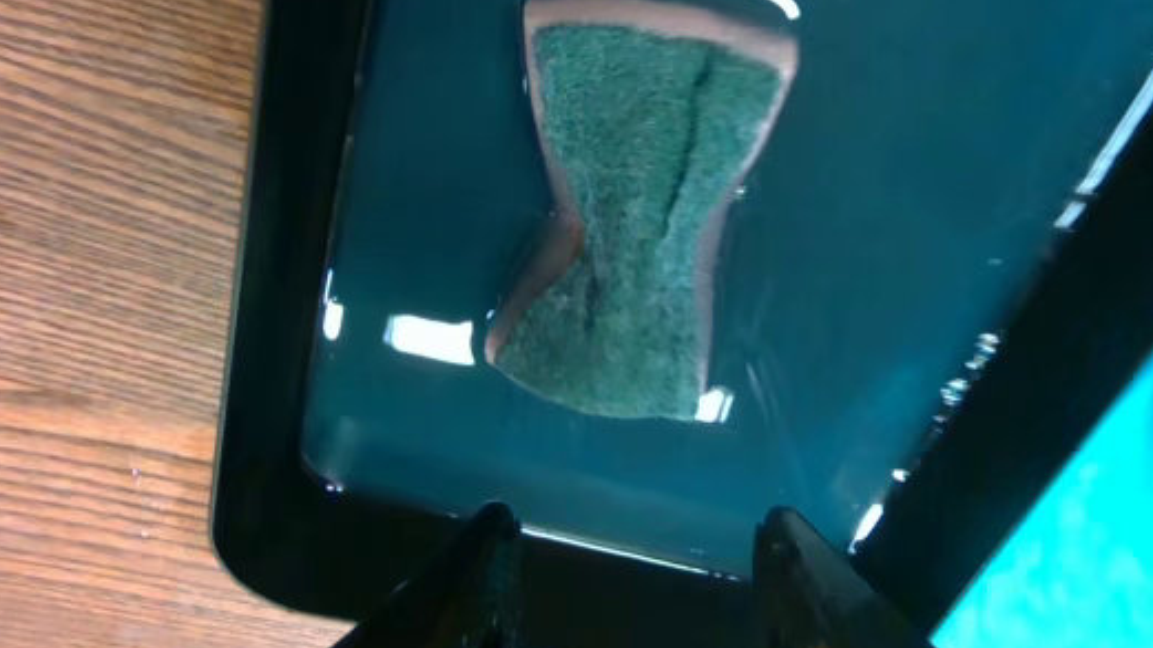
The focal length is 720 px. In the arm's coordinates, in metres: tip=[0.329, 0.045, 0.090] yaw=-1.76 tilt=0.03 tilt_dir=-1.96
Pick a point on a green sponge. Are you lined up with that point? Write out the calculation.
Green sponge: pixel (649, 217)
Going straight down, the gripper lands at: (630, 288)
Error right in the picture ≈ 0.004 m
Error up in the picture ≈ 0.017 m
Picture right, in the arm's axes = (cos(yaw), sin(yaw)) = (cos(-1.76), sin(-1.76)) = (-0.188, -0.982)
Picture up, in the arm's axes = (-sin(yaw), cos(yaw)) = (0.982, -0.188)
Move = error right * picture right + error up * picture up = 0.004 * (-0.188, -0.982) + 0.017 * (0.982, -0.188) = (0.016, -0.007) m
Target = tip + move = (0.329, 0.045) + (0.016, -0.007) = (0.345, 0.038) m
Distance to move = sqrt(0.016^2 + (-0.007)^2) = 0.017 m
Lined up (within 0.02 m)? 0.017 < 0.02, so yes
